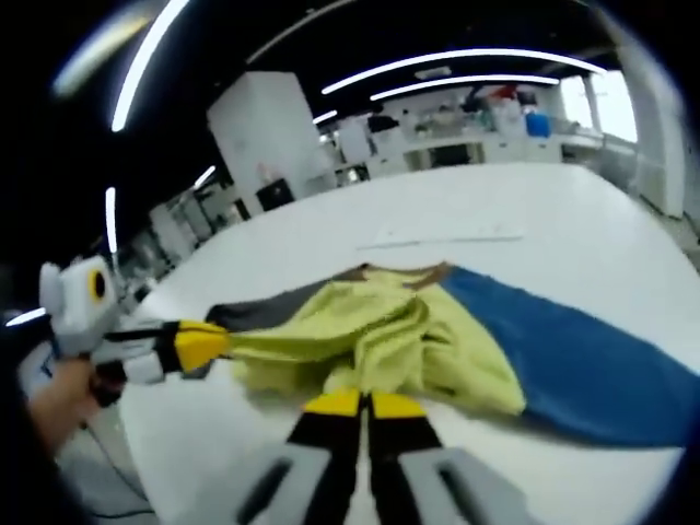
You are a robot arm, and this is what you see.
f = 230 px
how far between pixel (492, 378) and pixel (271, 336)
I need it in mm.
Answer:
179
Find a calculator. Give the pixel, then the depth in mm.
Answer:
Calculator not found.
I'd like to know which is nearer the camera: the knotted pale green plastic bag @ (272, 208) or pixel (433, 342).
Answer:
No knotted pale green plastic bag in this image.
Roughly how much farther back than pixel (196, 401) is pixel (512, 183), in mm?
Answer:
245
